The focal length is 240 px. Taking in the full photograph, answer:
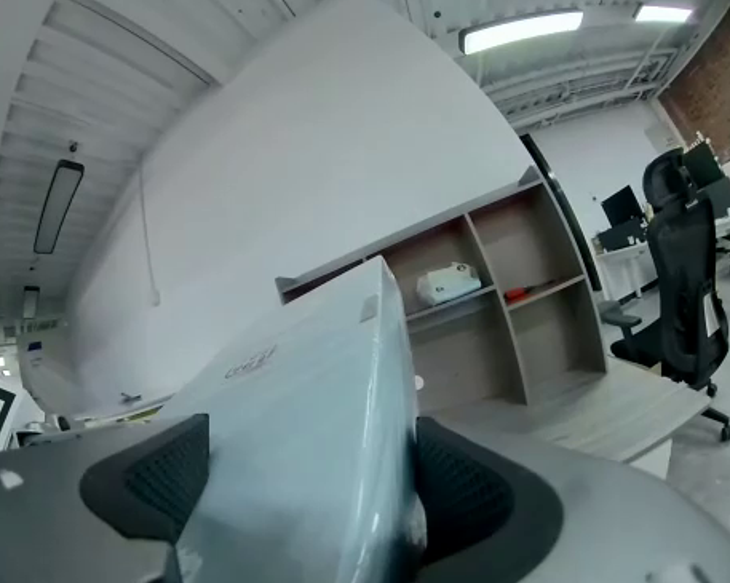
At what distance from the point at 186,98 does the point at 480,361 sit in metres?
2.266

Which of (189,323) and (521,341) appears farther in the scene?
(189,323)

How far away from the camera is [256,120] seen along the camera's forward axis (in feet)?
3.292

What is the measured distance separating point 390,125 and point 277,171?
0.510 metres

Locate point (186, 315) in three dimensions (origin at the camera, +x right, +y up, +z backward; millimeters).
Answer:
(-964, -125, -1078)

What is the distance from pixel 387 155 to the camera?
2.762 ft

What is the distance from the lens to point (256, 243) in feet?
3.187

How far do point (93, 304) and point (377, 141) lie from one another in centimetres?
293.3

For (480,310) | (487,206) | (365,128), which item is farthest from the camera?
(365,128)

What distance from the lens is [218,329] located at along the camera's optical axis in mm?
1015

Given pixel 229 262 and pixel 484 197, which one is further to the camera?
pixel 229 262

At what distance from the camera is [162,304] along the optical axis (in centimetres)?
113.8

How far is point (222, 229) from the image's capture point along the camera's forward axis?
3.363 feet

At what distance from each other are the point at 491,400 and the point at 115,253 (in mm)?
2626

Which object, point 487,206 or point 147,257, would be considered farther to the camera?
point 147,257

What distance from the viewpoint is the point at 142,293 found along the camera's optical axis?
1203mm

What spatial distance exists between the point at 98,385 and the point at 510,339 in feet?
11.139

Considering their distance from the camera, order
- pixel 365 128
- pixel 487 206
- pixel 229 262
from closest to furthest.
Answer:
pixel 487 206 < pixel 365 128 < pixel 229 262

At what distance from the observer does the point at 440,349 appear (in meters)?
0.772

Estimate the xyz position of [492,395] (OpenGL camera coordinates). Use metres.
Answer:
(0.421, -0.323, -0.723)

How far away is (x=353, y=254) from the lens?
0.762 metres

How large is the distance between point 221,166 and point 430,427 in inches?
56.09

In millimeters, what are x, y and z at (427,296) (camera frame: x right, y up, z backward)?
(175, -13, -685)
